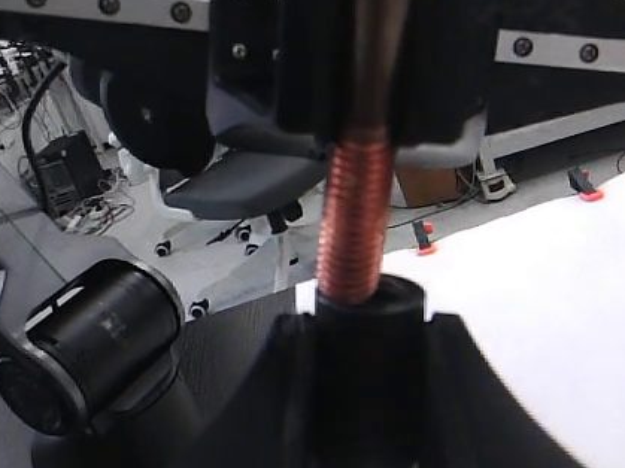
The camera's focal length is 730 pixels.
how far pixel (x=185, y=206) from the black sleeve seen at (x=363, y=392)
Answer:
2.24m
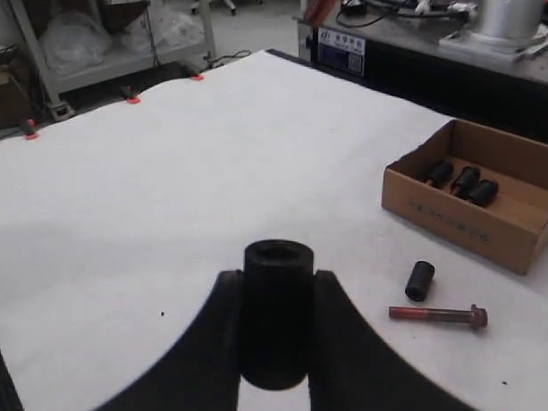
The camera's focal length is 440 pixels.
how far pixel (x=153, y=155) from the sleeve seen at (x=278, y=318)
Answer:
0.53m
